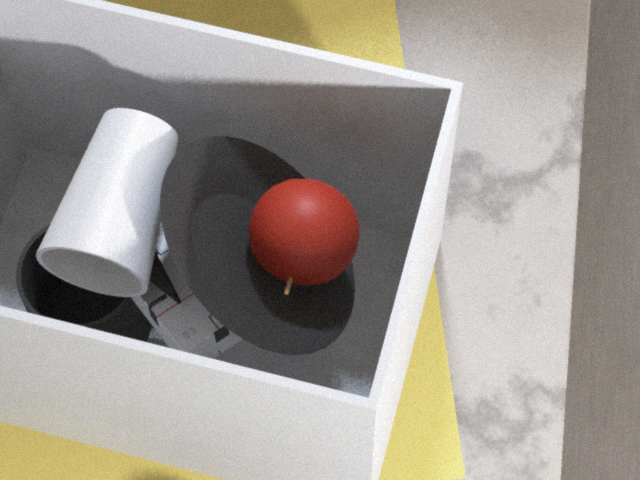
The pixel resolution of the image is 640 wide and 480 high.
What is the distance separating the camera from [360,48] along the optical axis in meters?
1.210

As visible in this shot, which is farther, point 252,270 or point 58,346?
point 252,270

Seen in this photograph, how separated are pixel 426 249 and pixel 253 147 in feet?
0.405

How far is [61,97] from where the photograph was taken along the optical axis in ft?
3.578

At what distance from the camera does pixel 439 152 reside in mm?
930

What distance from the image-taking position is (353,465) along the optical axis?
97.4 cm

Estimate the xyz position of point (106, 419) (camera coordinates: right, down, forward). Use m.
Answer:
(-0.131, 0.110, 1.025)

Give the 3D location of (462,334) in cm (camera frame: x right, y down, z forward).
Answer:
(9.5, 6.3, 112.1)

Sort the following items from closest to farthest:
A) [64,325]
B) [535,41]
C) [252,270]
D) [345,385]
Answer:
[64,325] < [252,270] < [345,385] < [535,41]

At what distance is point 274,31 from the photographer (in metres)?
1.216

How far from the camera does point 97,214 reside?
94.6 cm

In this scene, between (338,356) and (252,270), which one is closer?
(252,270)

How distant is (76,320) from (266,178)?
0.187 m

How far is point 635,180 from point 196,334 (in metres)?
1.314

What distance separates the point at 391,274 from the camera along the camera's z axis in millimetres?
1135

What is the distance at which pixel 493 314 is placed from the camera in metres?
1.127

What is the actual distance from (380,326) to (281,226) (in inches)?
7.55
